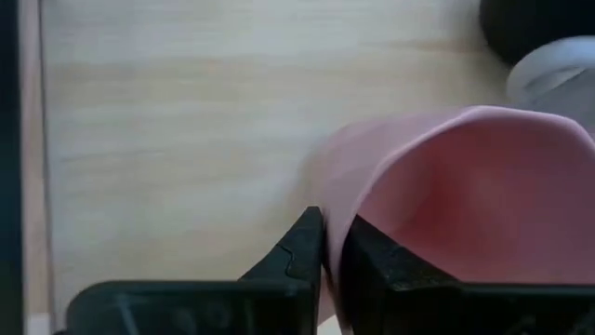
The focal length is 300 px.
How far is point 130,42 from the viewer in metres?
0.189

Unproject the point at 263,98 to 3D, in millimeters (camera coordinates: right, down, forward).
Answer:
(-25, -47, 199)

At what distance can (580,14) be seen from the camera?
0.177 meters

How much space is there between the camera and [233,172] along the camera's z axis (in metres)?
0.184

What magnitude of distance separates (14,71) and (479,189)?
221 mm

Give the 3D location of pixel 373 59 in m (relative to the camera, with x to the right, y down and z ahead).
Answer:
(0.052, -0.081, 0.222)

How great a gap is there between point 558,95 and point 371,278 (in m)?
0.172

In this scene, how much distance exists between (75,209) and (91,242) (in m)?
0.020

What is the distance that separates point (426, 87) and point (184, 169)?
179 millimetres

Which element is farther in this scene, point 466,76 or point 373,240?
point 466,76

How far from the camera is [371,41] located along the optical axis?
22.4 cm

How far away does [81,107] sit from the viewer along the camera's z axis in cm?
17.4

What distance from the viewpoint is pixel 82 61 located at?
180 mm

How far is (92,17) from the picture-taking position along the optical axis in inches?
7.41

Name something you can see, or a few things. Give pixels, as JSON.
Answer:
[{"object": "pink mug", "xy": [455, 194]}]

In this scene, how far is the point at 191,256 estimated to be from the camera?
0.551ft

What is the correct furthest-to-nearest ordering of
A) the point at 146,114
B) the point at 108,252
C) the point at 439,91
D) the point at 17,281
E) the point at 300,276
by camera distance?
1. the point at 439,91
2. the point at 146,114
3. the point at 108,252
4. the point at 17,281
5. the point at 300,276

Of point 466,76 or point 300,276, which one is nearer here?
point 300,276
